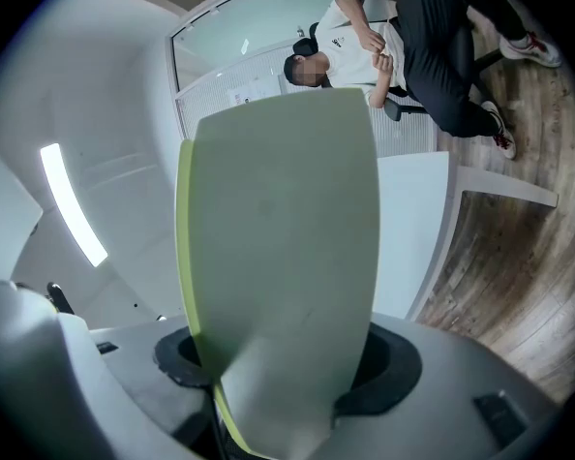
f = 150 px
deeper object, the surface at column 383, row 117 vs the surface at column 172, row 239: the surface at column 172, row 239
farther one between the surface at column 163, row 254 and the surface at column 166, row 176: the surface at column 163, row 254
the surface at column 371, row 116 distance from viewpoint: 0.82 metres
